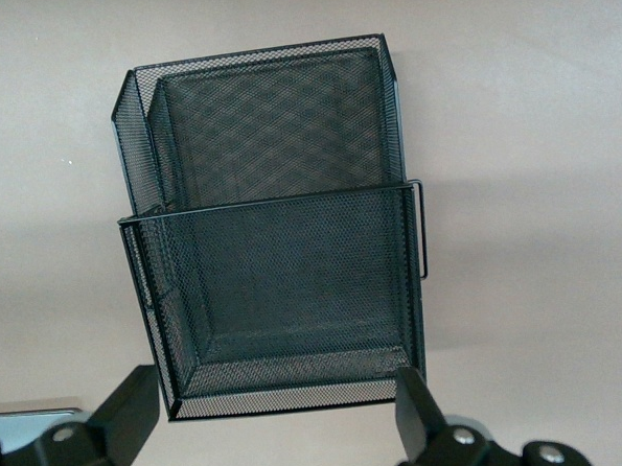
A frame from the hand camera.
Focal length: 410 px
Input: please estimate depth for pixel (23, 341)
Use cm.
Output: 53.2 cm
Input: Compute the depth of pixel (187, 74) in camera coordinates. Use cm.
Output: 44.5 cm
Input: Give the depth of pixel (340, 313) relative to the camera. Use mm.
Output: 512 mm
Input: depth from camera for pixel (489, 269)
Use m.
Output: 0.496 m
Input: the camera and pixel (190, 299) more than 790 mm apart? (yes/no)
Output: no
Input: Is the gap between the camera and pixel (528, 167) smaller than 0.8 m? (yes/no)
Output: yes
